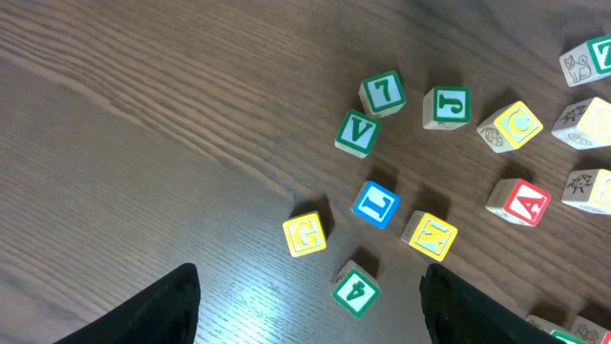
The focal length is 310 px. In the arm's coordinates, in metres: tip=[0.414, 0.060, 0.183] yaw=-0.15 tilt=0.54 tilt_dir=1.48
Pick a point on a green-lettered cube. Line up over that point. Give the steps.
Green-lettered cube: at (359, 132)
Going straight down, the gripper lands at: (313, 230)
Gap right in the picture ≈ 0.037 m
Gap up in the picture ≈ 0.080 m
Picture right, in the arm's axes = (cos(yaw), sin(yaw)) = (cos(-0.15), sin(-0.15)) = (0.989, -0.149)
Picture up, in the arm's axes = (-sin(yaw), cos(yaw)) = (0.149, 0.989)
Move = gap right × picture right + gap up × picture up = 0.037 × (0.989, -0.149) + 0.080 × (0.149, 0.989) = (0.049, 0.074) m
New position = tip + move = (0.414, 0.060) + (0.049, 0.074) = (0.463, 0.134) m
Distance to move = √(0.049² + 0.074²) = 0.089 m
Lined up before moving (within 0.02 m)? 0.089 ≥ 0.02, so no
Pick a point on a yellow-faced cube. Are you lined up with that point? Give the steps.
Yellow-faced cube: at (304, 233)
Going straight down, the gripper lands at: (313, 230)
Gap right in the picture ≈ -0.008 m
Gap up in the picture ≈ -0.003 m
Picture right, in the arm's axes = (cos(yaw), sin(yaw)) = (cos(-0.15), sin(-0.15)) = (0.989, -0.149)
Picture up, in the arm's axes = (-sin(yaw), cos(yaw)) = (0.149, 0.989)
Move = gap right × picture right + gap up × picture up = -0.008 × (0.989, -0.149) + (-0.003) × (0.149, 0.989) = (-0.008, -0.002) m
New position = tip + move = (0.414, 0.060) + (-0.008, -0.002) = (0.406, 0.058) m
Distance to move = √((-0.008)² + (-0.002)²) = 0.008 m
Lined up (within 0.02 m)? 0.008 < 0.02, so yes
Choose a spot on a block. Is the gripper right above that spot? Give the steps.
Block: at (512, 125)
Going straight down, the gripper lands at: (313, 230)
Gap right in the picture ≈ 0.161 m
Gap up in the picture ≈ 0.085 m
Picture right, in the arm's axes = (cos(yaw), sin(yaw)) = (cos(-0.15), sin(-0.15)) = (0.989, -0.149)
Picture up, in the arm's axes = (-sin(yaw), cos(yaw)) = (0.149, 0.989)
Move = gap right × picture right + gap up × picture up = 0.161 × (0.989, -0.149) + 0.085 × (0.149, 0.989) = (0.172, 0.060) m
New position = tip + move = (0.414, 0.060) + (0.172, 0.060) = (0.586, 0.120) m
Distance to move = √(0.172² + 0.060²) = 0.182 m
Lined up (within 0.02 m)? 0.182 ≥ 0.02, so no
